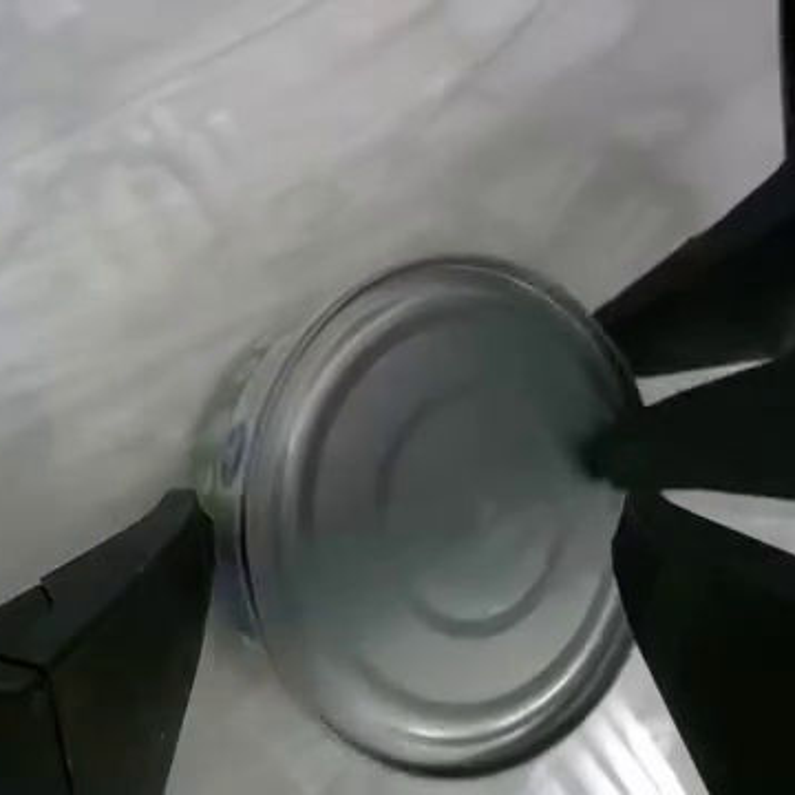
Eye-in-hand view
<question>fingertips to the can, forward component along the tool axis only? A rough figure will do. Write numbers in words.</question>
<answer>Five millimetres</answer>
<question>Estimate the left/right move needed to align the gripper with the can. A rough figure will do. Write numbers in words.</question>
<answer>Right: three millimetres</answer>
